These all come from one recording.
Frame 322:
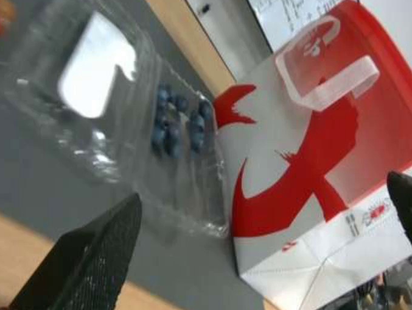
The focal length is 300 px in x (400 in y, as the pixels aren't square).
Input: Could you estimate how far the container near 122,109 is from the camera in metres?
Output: about 0.32 meters
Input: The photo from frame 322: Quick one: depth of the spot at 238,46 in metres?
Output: about 3.30 meters
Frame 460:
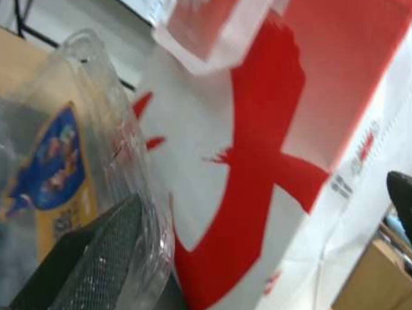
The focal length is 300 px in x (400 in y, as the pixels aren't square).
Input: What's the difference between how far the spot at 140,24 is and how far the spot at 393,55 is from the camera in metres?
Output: about 2.72 meters
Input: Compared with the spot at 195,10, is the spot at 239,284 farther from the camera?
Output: no
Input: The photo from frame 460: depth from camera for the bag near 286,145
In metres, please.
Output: about 0.23 meters
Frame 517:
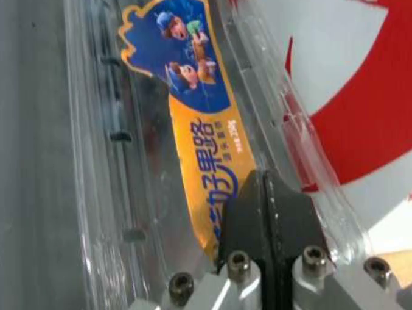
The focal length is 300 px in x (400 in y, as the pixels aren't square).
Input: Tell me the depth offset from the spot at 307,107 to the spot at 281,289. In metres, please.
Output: about -0.12 meters
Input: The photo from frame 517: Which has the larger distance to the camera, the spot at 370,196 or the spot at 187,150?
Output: the spot at 370,196
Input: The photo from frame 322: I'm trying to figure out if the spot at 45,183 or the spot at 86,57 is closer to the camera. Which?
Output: the spot at 45,183
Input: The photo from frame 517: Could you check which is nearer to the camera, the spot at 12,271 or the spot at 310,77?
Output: the spot at 12,271
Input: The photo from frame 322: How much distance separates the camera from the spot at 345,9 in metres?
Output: about 0.44 meters
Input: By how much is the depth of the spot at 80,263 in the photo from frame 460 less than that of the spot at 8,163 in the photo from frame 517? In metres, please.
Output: 0.05 meters
